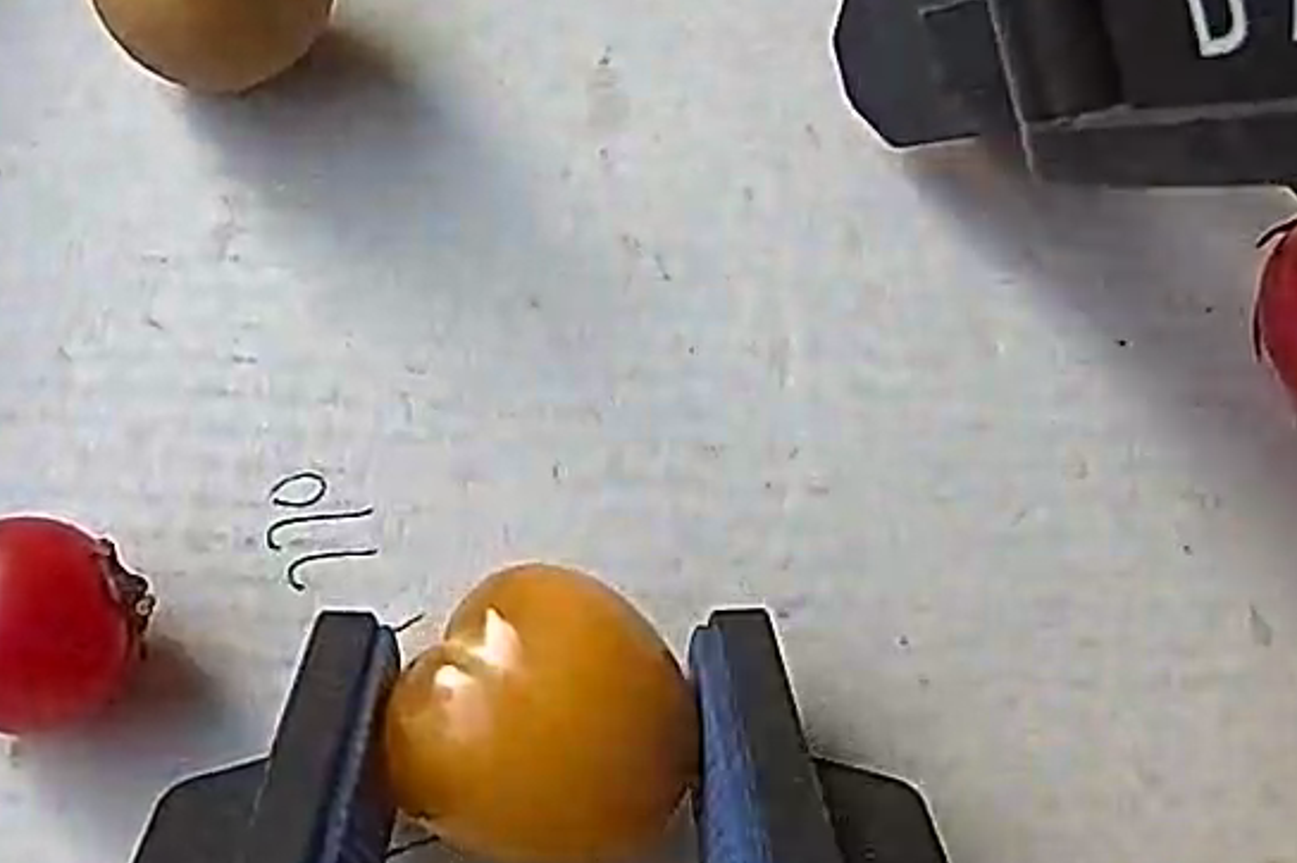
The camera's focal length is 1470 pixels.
Which way should I push the red tomato at (27, 623) to get it closer to the yellow tomato at (542, 730): left or right, from the camera's view? Right.
If a tracker's offset is estimated x minus true x (rightward positive), and it put the estimate on the red tomato at (27, 623) when the truth was the yellow tomato at (542, 730), is the offset positive or negative? Negative.
